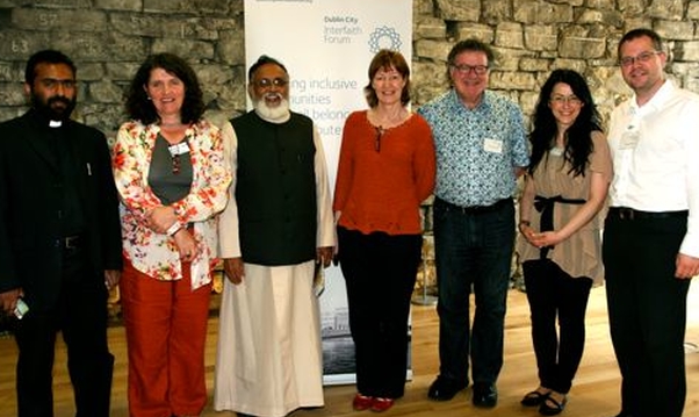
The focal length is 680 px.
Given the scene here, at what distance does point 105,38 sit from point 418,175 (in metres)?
2.75

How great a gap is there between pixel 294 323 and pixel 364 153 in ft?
2.68

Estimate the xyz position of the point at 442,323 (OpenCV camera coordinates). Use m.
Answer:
(0.45, 0.56, 3.28)

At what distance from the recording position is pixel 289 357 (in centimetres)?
301

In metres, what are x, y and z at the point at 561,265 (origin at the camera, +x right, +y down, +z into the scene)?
(0.93, 0.25, 2.98)

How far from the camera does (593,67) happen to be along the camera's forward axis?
6.11 m

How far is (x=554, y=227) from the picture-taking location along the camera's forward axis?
3000mm

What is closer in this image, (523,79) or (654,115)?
(654,115)

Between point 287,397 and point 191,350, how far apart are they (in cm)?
51

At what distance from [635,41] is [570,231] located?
32.4 inches

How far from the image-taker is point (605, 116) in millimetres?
6232

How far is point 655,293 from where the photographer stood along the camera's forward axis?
261 cm

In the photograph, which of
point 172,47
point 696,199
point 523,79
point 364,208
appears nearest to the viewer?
point 696,199

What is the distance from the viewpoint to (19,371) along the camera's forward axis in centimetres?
252

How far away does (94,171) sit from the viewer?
2578 mm

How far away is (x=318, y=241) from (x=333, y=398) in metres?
0.85

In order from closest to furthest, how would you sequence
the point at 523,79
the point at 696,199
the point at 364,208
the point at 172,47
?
the point at 696,199 → the point at 364,208 → the point at 172,47 → the point at 523,79

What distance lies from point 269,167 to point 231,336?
78cm

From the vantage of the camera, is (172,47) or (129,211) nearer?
(129,211)

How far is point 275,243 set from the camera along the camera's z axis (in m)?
2.89

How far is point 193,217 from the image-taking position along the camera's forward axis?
2604 millimetres

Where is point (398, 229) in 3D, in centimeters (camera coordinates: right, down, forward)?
(22, 9, 295)

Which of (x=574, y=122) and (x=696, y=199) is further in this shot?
(x=574, y=122)
